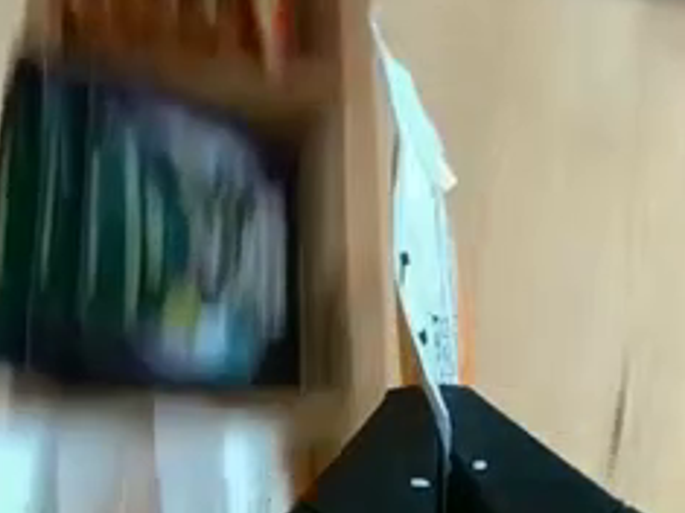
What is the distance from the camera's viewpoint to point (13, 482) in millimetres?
166

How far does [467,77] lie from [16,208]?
156 millimetres

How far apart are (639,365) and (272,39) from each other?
15.2cm

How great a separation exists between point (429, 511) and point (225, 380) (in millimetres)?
147

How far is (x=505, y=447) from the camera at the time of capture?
8.7cm

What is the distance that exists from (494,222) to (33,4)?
0.489 feet

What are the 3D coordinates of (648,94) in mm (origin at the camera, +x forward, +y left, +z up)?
(310, -101, 53)

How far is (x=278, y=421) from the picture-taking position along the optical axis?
0.680ft

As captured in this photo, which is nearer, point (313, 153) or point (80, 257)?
point (80, 257)

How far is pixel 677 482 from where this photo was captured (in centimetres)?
28.2

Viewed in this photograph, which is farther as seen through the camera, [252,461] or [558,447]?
[558,447]

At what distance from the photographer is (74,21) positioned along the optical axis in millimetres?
187

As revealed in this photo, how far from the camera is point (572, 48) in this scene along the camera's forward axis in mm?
305

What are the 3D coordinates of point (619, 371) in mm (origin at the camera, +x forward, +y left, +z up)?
(284, -84, -35)

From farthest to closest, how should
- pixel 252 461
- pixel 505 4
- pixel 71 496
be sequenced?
pixel 505 4 > pixel 252 461 > pixel 71 496

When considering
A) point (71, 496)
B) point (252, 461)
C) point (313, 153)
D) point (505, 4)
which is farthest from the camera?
point (505, 4)

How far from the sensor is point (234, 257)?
22.4 cm

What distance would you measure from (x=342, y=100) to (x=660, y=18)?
0.148 metres

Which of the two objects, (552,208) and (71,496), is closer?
(71,496)

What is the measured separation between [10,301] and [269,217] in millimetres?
77

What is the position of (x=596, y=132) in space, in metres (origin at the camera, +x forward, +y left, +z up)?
(0.301, -0.081, 0.039)

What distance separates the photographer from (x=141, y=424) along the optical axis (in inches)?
7.29

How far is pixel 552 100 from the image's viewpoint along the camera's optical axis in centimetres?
29.8
